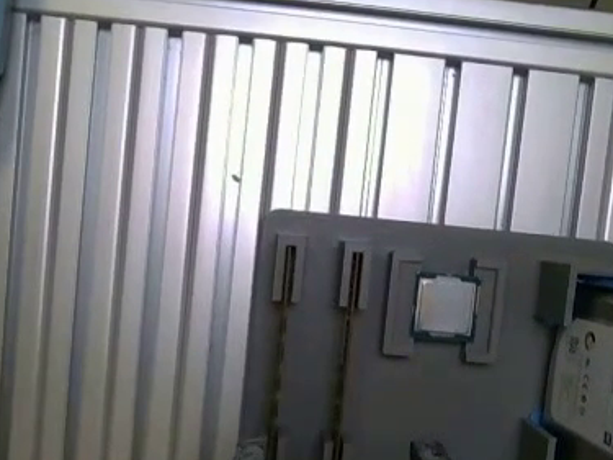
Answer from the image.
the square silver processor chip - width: 0.03 m
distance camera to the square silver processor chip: 0.36 m
